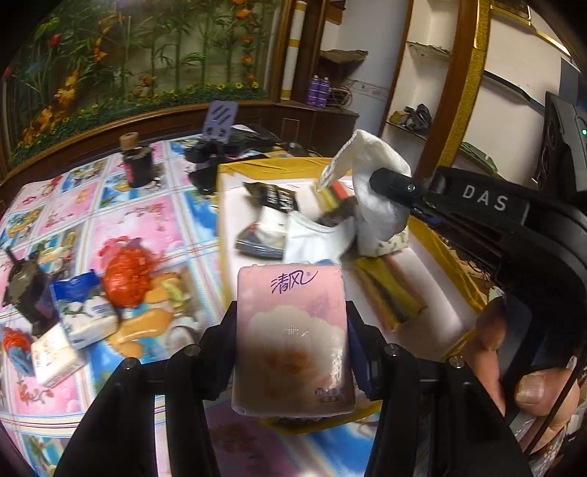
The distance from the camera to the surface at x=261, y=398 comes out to 0.081 m.
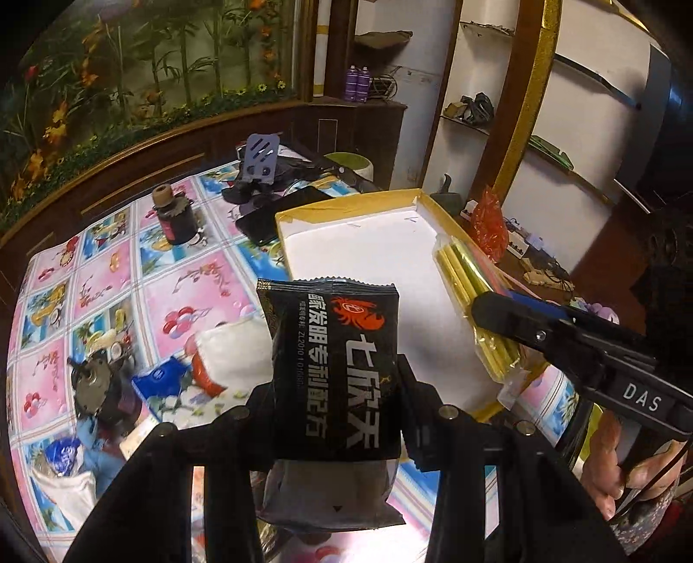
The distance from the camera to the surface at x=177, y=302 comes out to 0.285 m.
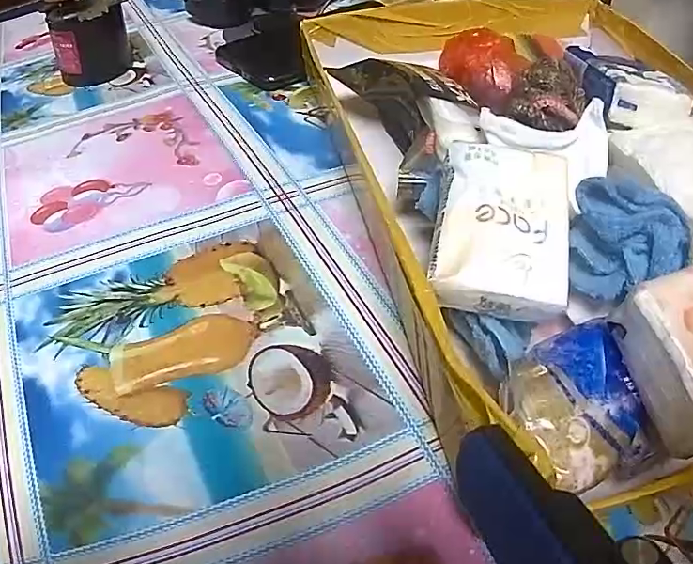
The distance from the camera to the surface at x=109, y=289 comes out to 0.236 m.
